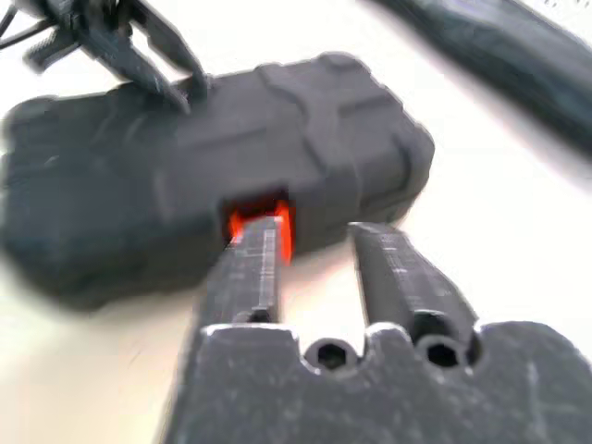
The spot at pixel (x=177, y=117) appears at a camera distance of 20.3 cm.
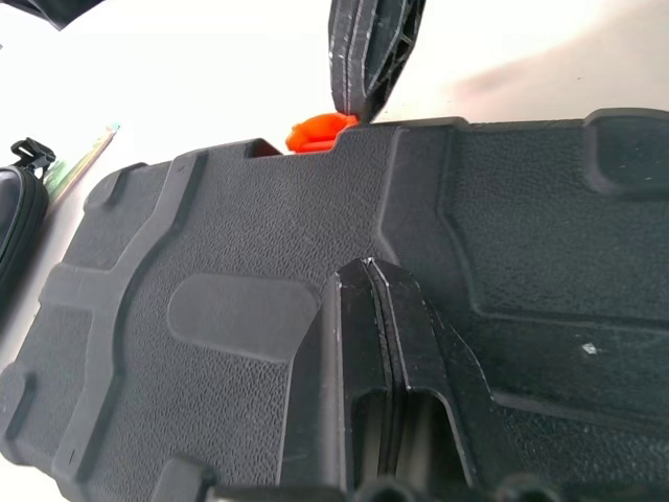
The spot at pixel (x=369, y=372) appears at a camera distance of 6.0 cm.
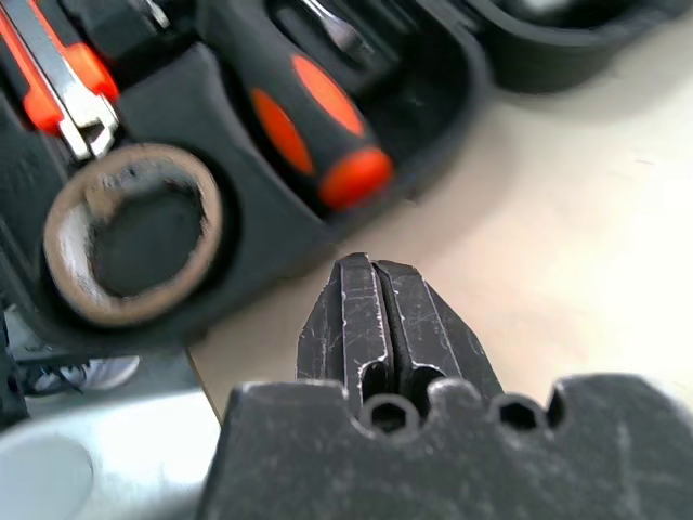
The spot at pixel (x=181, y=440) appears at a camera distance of 29.2 cm.
